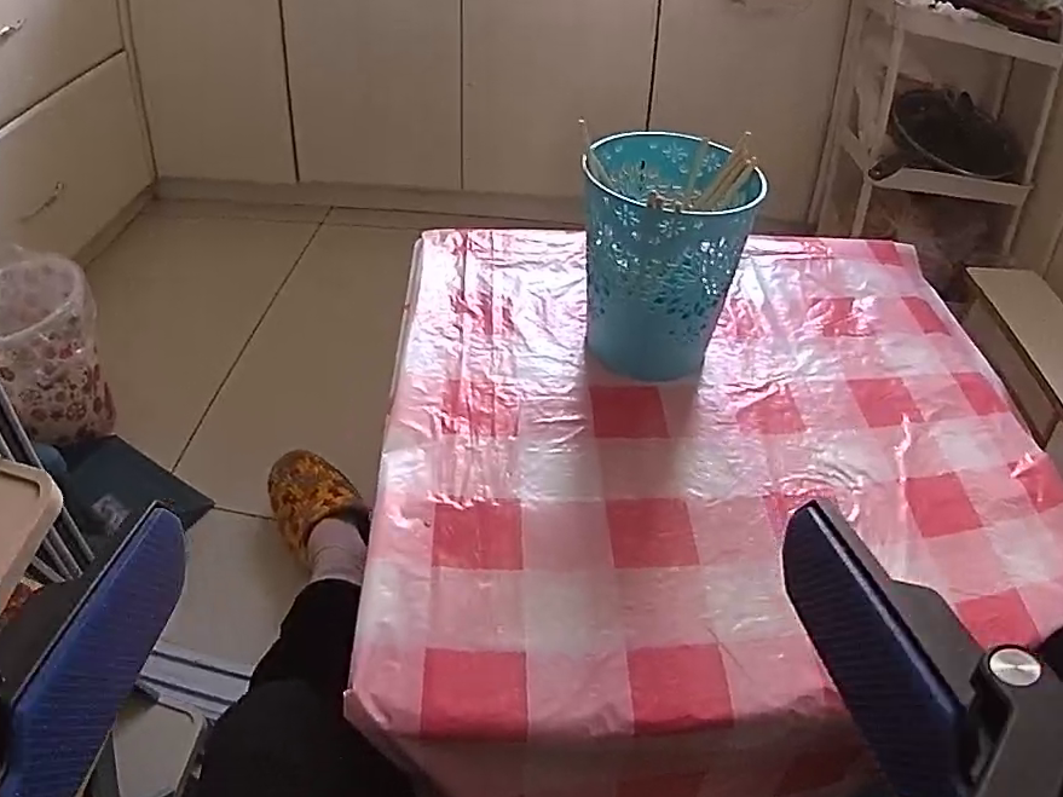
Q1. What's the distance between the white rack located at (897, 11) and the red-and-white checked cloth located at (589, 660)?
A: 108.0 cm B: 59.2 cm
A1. A

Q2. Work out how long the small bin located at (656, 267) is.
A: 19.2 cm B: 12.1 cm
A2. A

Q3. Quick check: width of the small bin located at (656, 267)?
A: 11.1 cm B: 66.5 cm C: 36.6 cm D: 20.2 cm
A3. A

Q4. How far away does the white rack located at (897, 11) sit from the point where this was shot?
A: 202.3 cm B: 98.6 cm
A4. B

